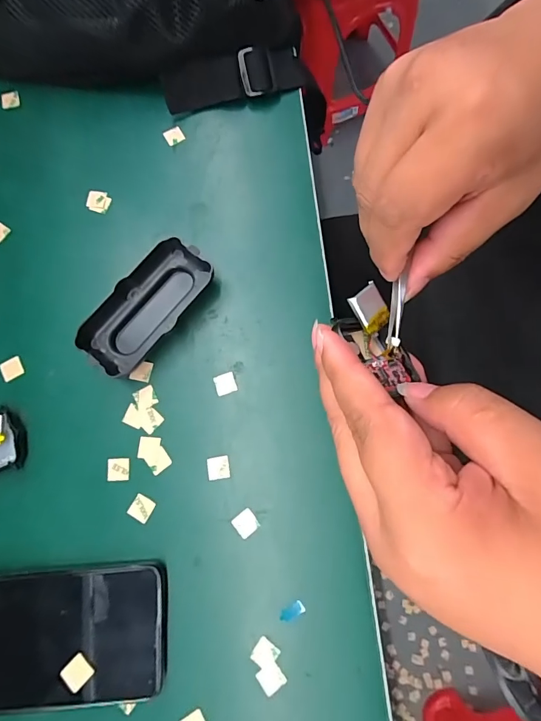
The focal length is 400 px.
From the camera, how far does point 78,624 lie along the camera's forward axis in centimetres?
29.0

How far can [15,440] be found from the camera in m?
0.306

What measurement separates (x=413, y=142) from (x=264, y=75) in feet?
0.849

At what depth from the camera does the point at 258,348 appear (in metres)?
0.316

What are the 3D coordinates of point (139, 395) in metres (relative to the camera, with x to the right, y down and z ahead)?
(-0.100, 0.025, 0.315)

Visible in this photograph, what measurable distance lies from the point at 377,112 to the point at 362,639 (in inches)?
12.54

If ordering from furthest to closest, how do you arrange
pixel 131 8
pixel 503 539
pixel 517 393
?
pixel 131 8
pixel 517 393
pixel 503 539

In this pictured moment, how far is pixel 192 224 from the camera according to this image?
1.086 ft

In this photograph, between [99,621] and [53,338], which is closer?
[99,621]

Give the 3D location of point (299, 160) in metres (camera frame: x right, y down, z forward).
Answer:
(0.026, -0.185, 0.343)

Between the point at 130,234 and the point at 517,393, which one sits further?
the point at 130,234

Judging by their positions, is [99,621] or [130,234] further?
[130,234]

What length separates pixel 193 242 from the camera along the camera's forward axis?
0.329m

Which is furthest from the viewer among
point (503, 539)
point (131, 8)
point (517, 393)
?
point (131, 8)

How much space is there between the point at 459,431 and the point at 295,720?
255mm

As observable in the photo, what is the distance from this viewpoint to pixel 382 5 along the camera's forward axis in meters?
0.783

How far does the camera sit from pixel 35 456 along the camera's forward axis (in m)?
0.311

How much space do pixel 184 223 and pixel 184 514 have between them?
23.0cm

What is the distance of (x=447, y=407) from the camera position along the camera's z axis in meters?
0.153

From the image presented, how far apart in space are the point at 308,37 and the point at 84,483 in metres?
0.987

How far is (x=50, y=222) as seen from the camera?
0.339 meters

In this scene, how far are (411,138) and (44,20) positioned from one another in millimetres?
340

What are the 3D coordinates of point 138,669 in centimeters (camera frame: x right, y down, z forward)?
(-8.5, 19.6, 28.5)
